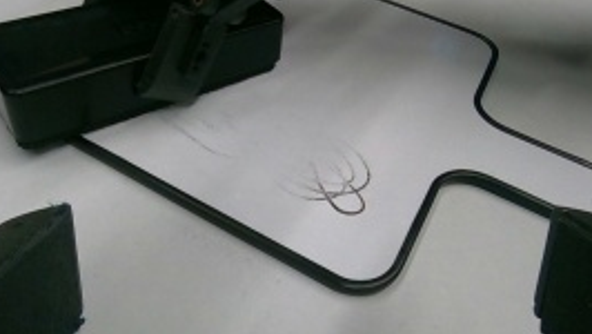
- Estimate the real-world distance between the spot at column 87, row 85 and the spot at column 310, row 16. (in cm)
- 15cm
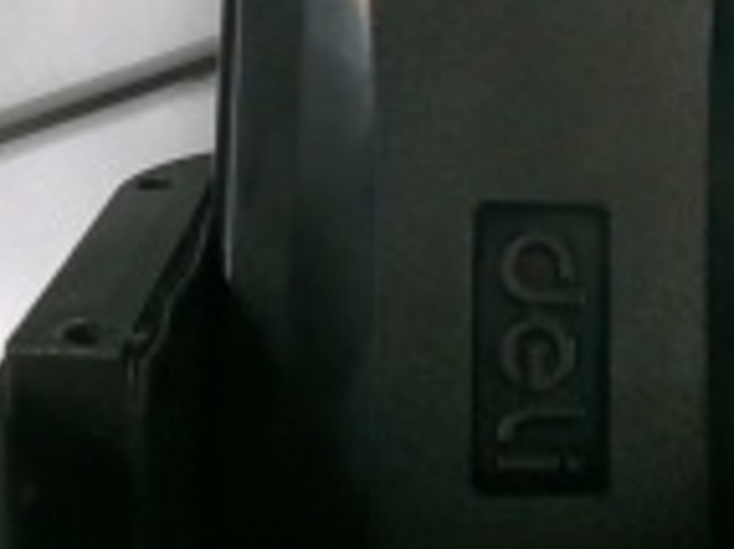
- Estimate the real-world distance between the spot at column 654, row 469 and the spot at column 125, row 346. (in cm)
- 3cm
